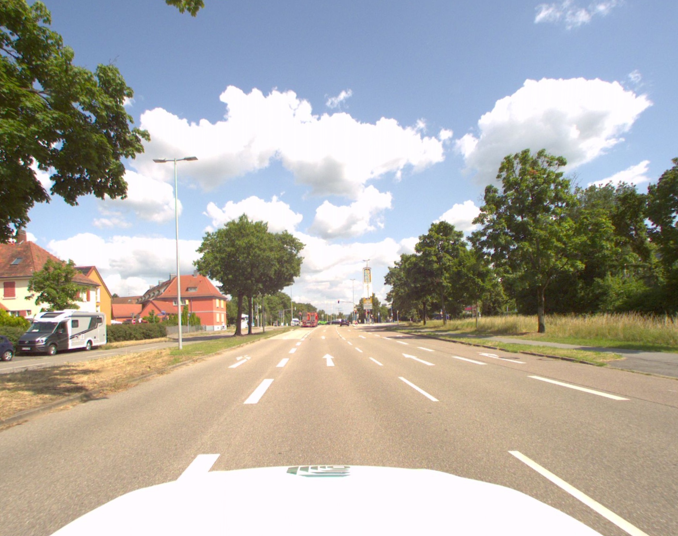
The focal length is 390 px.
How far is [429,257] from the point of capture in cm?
4618

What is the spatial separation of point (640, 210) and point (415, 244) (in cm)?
2114

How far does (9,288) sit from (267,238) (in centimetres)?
2447

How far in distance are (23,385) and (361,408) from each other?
751 cm

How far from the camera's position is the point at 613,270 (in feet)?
155

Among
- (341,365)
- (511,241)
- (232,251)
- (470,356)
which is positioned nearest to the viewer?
(341,365)

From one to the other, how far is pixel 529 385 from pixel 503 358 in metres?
6.86

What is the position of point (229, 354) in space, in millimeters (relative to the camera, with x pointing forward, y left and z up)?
(17705, 5210, -4016)

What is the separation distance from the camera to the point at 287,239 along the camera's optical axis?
37250mm

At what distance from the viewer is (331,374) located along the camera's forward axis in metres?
10.7

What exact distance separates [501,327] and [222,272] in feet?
78.7

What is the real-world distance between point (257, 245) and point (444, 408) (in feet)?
92.1

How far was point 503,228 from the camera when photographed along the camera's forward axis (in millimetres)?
31548

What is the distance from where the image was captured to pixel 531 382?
9280 millimetres

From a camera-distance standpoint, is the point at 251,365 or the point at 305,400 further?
the point at 251,365

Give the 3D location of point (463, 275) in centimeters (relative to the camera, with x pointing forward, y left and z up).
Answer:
(3729, -1142, -83)

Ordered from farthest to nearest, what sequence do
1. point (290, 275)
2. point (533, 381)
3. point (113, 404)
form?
point (290, 275) > point (533, 381) > point (113, 404)

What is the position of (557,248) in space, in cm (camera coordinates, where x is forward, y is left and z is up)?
(2592, -1365, 110)

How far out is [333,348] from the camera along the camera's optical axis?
67.6 ft

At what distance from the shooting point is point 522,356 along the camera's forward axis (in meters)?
15.8

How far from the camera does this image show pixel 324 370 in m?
11.6

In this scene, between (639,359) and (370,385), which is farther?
(639,359)

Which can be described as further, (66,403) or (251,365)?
(251,365)
